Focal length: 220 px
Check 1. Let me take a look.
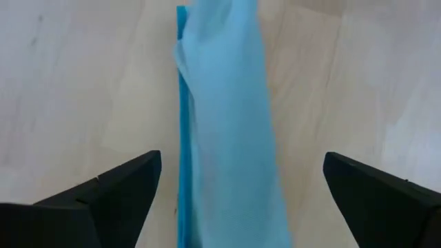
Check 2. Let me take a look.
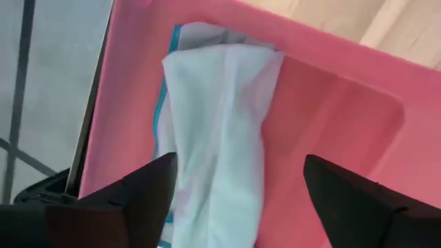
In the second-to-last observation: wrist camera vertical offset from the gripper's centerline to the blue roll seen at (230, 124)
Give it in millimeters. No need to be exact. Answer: 4 millimeters up.
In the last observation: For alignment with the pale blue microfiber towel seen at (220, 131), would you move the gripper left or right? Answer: The pale blue microfiber towel seen at (220, 131)? left.
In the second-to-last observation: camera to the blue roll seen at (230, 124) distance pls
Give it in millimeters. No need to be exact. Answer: Approximately 153 millimeters.
